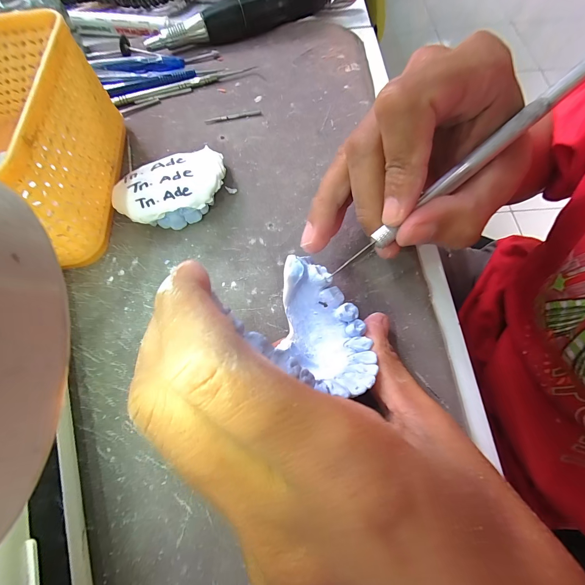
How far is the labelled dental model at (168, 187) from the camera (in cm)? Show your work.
Edge pixels: (113, 207), (225, 166)
Real size ≈ 7.2 cm
Size in pixels = sqrt((225 - 113)^2 + (207 - 166)^2) = 119 px
Focal length ≈ 290 px
Distance = focal length * real size / size in pixels = 290 * 7.2 / 119 = 17.5 cm
